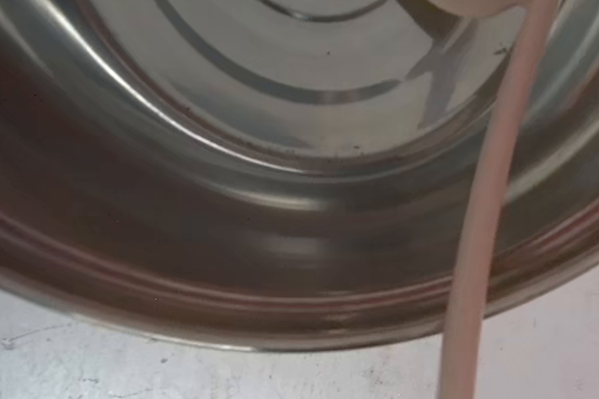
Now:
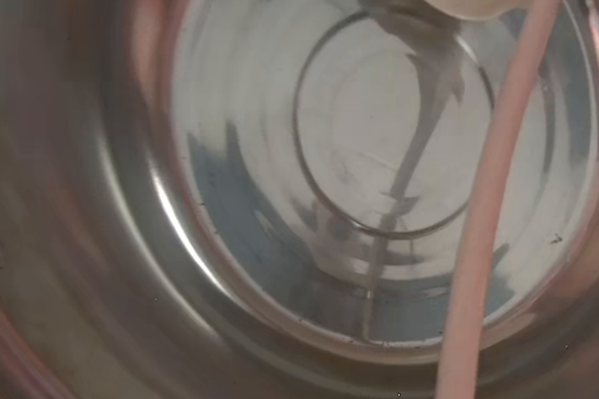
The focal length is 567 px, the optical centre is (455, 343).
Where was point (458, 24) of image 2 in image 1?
out of view
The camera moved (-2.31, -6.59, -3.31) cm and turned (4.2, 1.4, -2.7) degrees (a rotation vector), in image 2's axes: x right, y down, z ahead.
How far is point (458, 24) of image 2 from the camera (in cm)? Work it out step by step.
Same point in image 1: out of view, so can't triangulate
Depth by eye ≈ 23.6 cm
